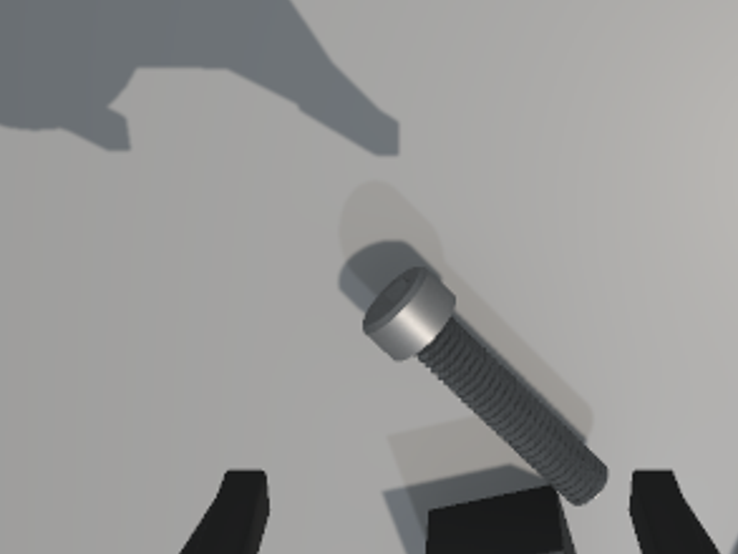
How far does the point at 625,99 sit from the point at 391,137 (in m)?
0.063

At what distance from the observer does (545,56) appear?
21.6 cm

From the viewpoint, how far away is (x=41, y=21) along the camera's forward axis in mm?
229

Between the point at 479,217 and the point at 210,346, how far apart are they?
0.091 m

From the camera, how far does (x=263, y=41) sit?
0.224 m

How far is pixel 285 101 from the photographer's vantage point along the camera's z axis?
0.755 feet

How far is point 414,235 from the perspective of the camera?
242mm

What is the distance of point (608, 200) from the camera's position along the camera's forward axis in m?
0.231

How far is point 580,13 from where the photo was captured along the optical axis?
211 millimetres

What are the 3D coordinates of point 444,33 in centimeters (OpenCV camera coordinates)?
(2.0, -6.3, 21.7)

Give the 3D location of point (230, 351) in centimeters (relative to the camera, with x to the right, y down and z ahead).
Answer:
(-4.1, 2.2, 26.6)

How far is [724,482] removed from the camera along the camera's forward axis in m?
0.265
